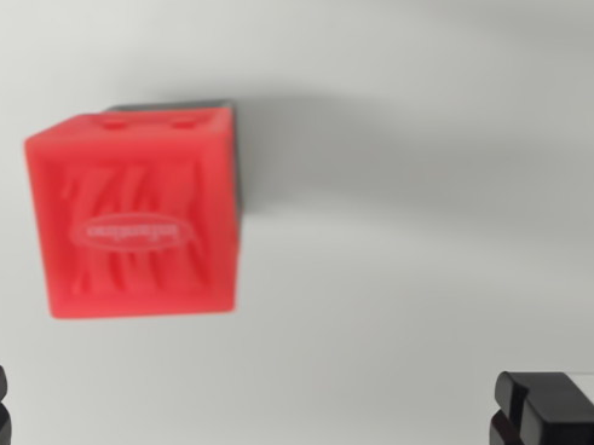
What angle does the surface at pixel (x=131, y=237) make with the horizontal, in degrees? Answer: 1°
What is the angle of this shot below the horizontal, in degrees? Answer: 73°
